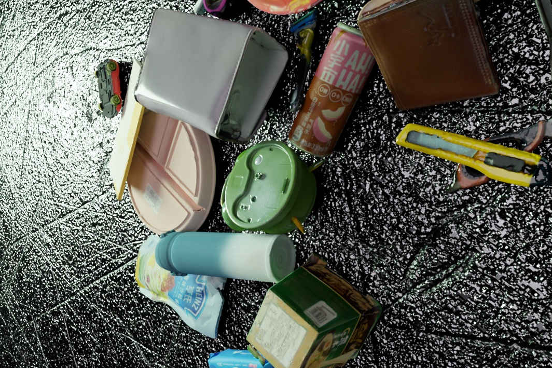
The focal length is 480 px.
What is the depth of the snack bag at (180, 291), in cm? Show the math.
Edge pixels: (137, 256), (221, 311)
Actual span parallel to the image plane ≈ 16.1 cm
Span in pixels = √((221 - 137)² + (311 - 256)²) = 100 px
Depth = focal length × actual span / span in pixels = 480 × 16.1 / 100 = 77.3 cm
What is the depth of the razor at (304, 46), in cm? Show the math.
Edge pixels: (305, 14), (291, 112)
Actual span parallel to the image plane ≈ 12.0 cm
Span in pixels = √((305 - 291)² + (112 - 14)²) = 99 px
Depth = focal length × actual span / span in pixels = 480 × 12.0 / 99 = 58.2 cm
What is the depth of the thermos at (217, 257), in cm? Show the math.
Edge pixels: (155, 253), (295, 259)
Actual span parallel to the image plane ≈ 19.8 cm
Span in pixels = √((295 - 155)² + (259 - 253)²) = 140 px
Depth = focal length × actual span / span in pixels = 480 × 19.8 / 140 = 67.9 cm
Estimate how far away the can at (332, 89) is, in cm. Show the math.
Edge pixels: (360, 32), (306, 152)
Actual span parallel to the image plane ≈ 15.3 cm
Span in pixels = √((360 - 306)² + (152 - 32)²) = 132 px
Depth = focal length × actual span / span in pixels = 480 × 15.3 / 132 = 55.6 cm
